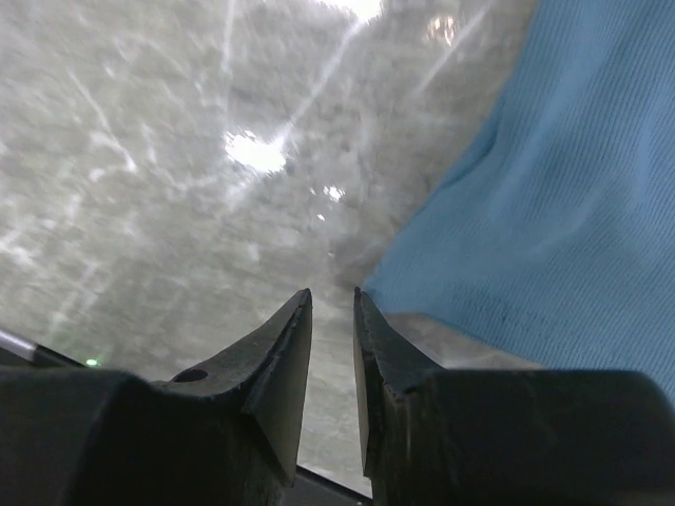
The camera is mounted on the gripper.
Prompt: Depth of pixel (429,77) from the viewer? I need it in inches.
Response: 5.6

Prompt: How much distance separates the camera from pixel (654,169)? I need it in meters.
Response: 0.137

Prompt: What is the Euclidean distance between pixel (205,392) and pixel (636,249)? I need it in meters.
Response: 0.153

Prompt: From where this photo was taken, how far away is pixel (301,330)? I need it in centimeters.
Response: 13.1

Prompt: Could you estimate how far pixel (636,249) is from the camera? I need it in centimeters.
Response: 14.7

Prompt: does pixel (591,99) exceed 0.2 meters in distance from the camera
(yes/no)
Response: no

